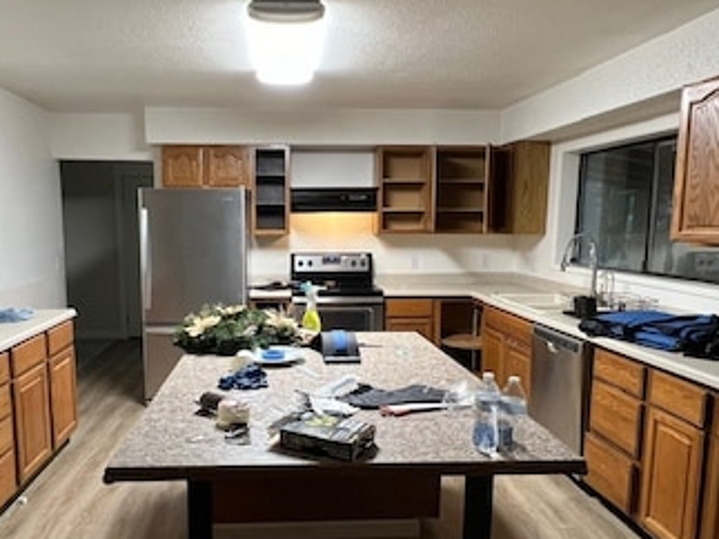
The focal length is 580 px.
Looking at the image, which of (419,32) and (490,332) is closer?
(419,32)

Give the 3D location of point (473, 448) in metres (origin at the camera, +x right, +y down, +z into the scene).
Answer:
(0.28, 0.47, 1.51)

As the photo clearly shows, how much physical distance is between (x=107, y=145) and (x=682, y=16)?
4140 mm

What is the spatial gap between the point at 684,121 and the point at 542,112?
5.24 feet

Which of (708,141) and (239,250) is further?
(239,250)

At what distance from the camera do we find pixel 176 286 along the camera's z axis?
4251 millimetres

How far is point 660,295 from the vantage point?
3.47 m

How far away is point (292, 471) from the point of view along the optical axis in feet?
4.48

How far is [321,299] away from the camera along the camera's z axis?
179 inches

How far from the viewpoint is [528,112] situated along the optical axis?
4543 mm

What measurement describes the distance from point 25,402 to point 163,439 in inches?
70.4

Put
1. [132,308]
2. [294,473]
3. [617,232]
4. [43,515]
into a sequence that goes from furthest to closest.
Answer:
[132,308]
[617,232]
[43,515]
[294,473]

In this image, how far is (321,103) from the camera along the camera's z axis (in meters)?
4.64

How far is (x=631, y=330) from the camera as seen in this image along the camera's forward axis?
2.88 m

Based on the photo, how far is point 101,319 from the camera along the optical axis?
21.0 ft

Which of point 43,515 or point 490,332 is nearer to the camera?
point 43,515

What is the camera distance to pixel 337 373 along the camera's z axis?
224 centimetres

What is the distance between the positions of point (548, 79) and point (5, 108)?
12.2ft

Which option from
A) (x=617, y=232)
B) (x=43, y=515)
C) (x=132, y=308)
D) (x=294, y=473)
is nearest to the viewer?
(x=294, y=473)

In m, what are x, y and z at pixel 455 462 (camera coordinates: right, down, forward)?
(0.23, 0.48, 1.43)

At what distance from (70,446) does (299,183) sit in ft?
9.06

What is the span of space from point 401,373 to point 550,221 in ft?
9.62

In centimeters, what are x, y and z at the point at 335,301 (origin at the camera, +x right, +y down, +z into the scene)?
(-22, 26, 452)
